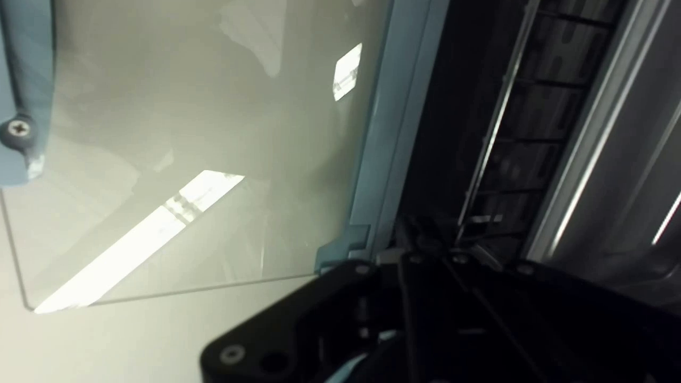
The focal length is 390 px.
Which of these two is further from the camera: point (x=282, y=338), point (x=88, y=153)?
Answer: point (x=88, y=153)
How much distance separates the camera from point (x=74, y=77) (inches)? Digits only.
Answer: 5.0
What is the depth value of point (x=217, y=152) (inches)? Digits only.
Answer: 6.2
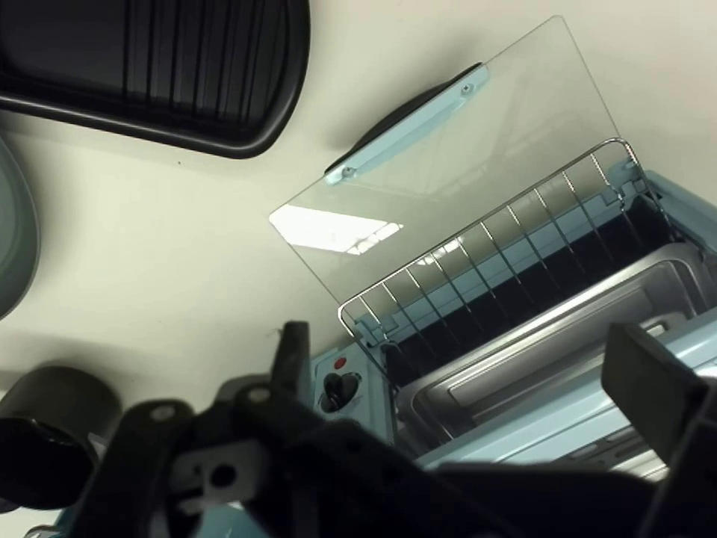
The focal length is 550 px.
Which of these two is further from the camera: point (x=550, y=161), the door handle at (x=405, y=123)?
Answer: point (x=550, y=161)
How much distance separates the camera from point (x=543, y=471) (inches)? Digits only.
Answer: 3.8
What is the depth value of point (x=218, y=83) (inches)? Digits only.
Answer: 16.3
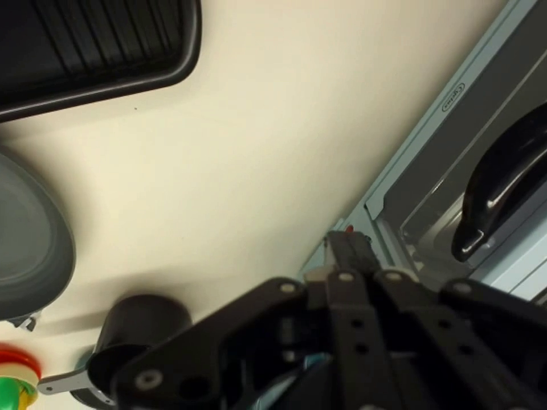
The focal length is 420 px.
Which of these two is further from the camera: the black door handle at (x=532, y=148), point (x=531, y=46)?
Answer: point (x=531, y=46)
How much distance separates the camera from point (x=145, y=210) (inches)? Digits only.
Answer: 17.7
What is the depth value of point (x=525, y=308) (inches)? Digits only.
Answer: 4.4
